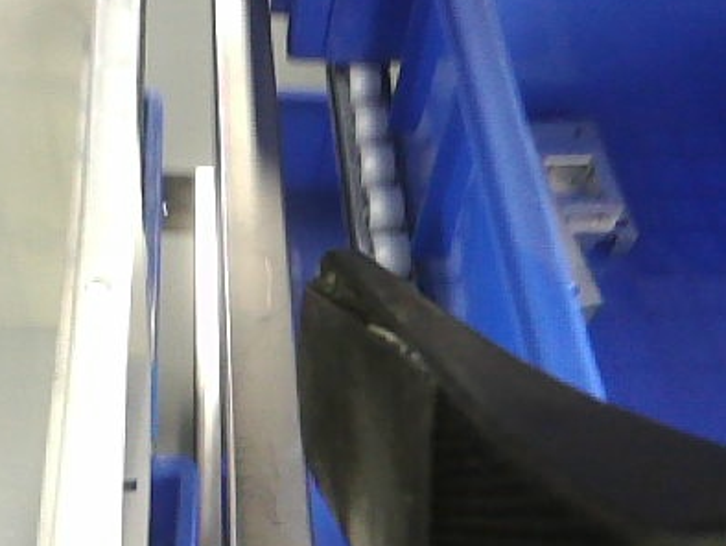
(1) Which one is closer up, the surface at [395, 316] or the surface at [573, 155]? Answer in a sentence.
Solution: It looks like the surface at [395, 316] is nearer.
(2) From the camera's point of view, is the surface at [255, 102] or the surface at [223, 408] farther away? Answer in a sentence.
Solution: The surface at [255, 102] is farther.
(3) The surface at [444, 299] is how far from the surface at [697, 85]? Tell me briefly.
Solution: 231 millimetres
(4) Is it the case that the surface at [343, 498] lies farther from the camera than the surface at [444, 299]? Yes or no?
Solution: no
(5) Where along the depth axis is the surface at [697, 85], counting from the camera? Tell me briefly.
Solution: Close to 572 millimetres.
